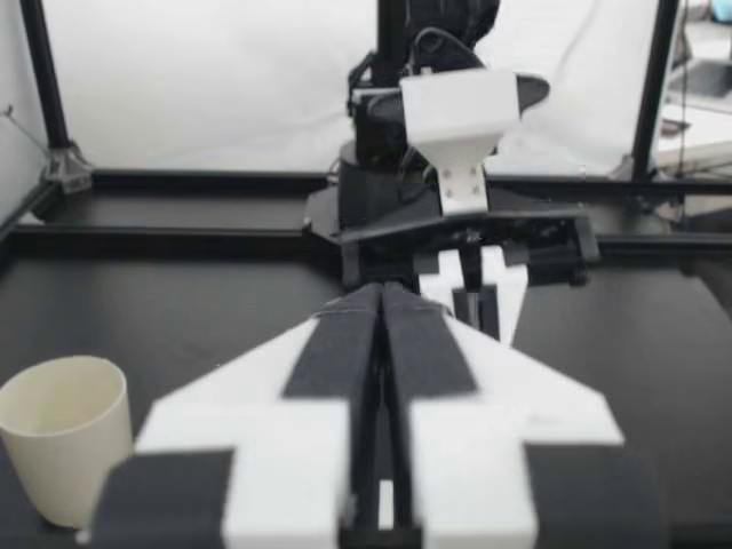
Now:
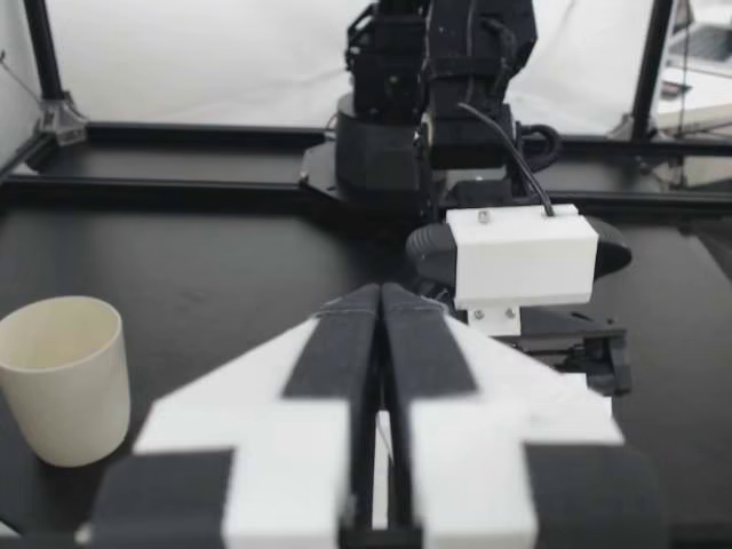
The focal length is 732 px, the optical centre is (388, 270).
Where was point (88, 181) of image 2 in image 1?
[94, 230]
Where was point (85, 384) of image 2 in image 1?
[89, 449]
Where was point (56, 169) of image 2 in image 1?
[62, 218]
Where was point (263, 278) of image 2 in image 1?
[267, 328]
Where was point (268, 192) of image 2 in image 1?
[271, 240]
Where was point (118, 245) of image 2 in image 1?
[123, 295]
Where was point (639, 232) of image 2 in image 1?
[642, 275]
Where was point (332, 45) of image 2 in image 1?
[333, 89]
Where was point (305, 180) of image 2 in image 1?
[309, 226]
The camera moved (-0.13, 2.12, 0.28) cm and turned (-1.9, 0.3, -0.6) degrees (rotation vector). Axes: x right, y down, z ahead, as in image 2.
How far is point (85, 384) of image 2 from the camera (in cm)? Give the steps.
In image 1: (89, 449)
Lens distortion: small
Without the rotation = (89, 449) rotated by (1.9, -0.3, 0.6) degrees = (85, 421)
Parallax in y = 421 - 384 = 37 px
Pixels from centre = 421 - 270 = 151 px
Depth = (focal length · move down - pixels from centre · move ahead) / parallax = (732 · 2.12 - 151 · 0.28) / 37 = (1551.84 - 42.28) / 37 = 1509.56 / 37 = 40.8 cm
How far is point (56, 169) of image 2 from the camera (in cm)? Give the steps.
In image 1: (62, 218)
Lens distortion: small
Without the rotation = (62, 218) rotated by (1.9, -0.3, 0.6) degrees = (57, 190)
Parallax in y = 190 - 169 = 21 px
Pixels from centre = 190 - 270 = -80 px
Depth = (focal length · move down - pixels from centre · move ahead) / parallax = (732 · 2.12 - (-80) · 0.28) / 21 = (1551.84 - (-22.4)) / 21 = 1574.24 / 21 = 75.0 cm
